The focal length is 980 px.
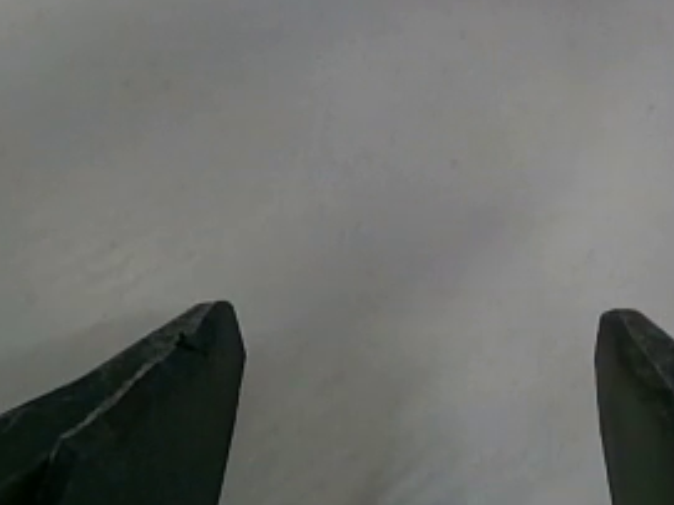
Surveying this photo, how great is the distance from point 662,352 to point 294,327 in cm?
6.9

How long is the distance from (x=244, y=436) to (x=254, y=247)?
31 millimetres

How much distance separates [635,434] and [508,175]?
91 mm

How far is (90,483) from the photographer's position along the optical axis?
0.094 meters

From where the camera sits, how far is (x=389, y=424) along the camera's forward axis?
0.554 ft

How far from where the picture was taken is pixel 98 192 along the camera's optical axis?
0.516ft

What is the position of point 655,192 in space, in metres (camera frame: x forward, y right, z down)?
(0.215, 0.072, -0.013)

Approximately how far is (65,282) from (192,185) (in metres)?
0.026

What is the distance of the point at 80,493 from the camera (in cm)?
9.2

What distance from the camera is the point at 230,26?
17.6cm

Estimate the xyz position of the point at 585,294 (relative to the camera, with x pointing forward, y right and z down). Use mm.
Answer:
(197, 51, 9)

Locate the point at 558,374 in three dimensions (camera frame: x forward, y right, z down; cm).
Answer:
(18.8, 4.3, 2.4)

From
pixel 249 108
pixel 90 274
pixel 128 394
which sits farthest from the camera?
pixel 249 108

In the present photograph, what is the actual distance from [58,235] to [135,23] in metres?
0.040

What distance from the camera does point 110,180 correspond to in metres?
0.159

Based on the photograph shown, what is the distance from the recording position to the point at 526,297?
19.0 cm

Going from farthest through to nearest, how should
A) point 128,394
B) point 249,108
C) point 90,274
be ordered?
point 249,108, point 90,274, point 128,394

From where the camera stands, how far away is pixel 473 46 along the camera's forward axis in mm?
202

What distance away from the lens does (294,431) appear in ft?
0.528

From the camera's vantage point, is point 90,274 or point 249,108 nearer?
point 90,274

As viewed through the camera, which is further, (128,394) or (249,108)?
(249,108)

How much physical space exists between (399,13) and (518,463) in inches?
3.58
